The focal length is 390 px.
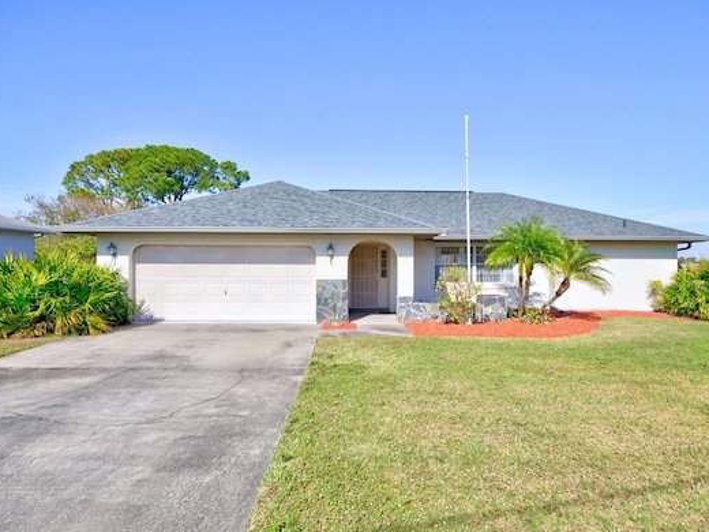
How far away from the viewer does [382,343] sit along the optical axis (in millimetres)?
8983

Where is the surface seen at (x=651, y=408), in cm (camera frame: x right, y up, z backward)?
(371, -178, -475)

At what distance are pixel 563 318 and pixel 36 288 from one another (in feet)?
48.5

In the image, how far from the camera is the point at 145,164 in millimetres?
33234

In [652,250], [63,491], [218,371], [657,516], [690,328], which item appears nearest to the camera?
[657,516]

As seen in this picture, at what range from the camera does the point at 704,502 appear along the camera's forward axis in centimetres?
283

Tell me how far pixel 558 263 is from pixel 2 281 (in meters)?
14.7

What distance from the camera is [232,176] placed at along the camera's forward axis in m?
37.7

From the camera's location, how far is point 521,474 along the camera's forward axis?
10.8ft

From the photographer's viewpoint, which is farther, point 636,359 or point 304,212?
point 304,212

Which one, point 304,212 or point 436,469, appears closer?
point 436,469

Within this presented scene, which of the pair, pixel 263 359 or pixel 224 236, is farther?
pixel 224 236

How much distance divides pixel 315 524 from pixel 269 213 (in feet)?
35.5

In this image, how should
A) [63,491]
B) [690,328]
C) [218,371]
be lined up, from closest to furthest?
[63,491] → [218,371] → [690,328]

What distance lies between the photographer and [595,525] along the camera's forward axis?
262cm

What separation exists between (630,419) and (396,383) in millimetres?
2961

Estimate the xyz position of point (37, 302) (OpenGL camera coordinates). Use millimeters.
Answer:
(-7941, -912, -10298)

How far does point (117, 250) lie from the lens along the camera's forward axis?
1217cm

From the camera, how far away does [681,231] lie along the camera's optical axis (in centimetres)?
1424

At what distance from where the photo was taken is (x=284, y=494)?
3074 millimetres

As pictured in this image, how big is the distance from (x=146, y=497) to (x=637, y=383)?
6.46 m

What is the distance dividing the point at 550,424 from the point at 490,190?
647 inches

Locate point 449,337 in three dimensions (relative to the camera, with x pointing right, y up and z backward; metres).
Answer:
(2.35, -1.77, -9.61)
